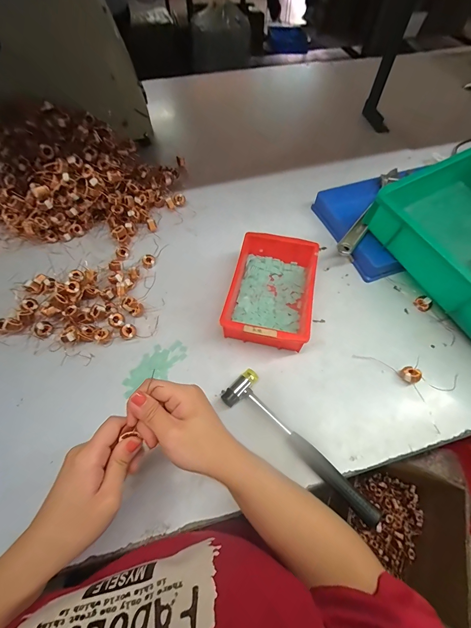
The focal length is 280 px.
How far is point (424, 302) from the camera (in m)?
0.48
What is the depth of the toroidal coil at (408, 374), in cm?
42.4
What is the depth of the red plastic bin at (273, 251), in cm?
47.9
